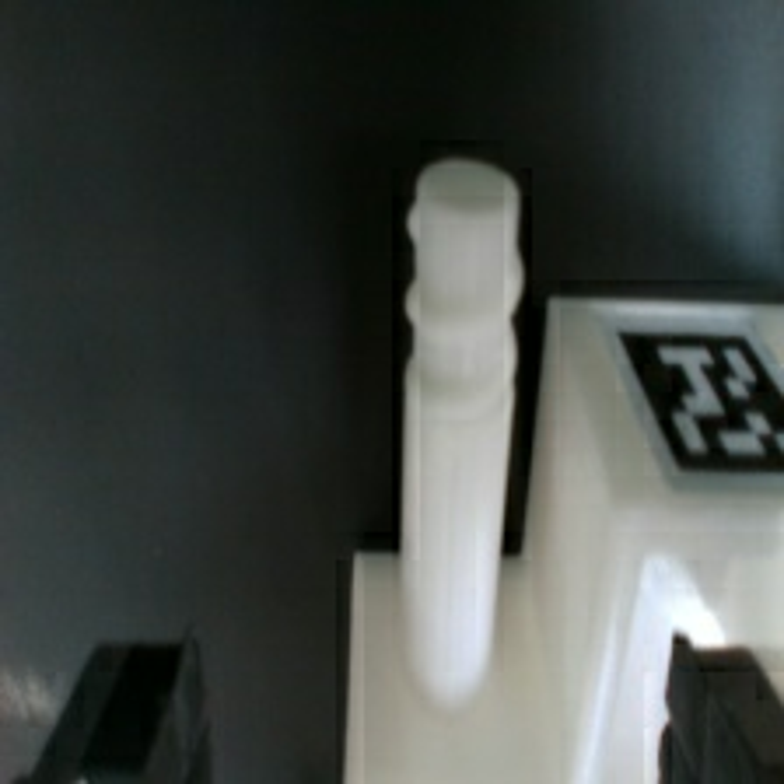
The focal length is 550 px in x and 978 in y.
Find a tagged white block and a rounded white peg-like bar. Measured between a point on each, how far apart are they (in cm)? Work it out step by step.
Tagged white block: at (666, 404), depth ~ 7.6 cm
Rounded white peg-like bar: at (467, 386), depth ~ 7.1 cm
Offset across the image ~ 2.8 cm
Depth offset = 7.6 - 7.1 = 0.5 cm
Straight-line distance = sqrt(offset across the image**2 + depth offset**2) = sqrt(2.8**2 + 0.5**2) = 2.8 cm
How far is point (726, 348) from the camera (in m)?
0.083
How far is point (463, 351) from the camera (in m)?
0.070
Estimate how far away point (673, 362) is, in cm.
8.1
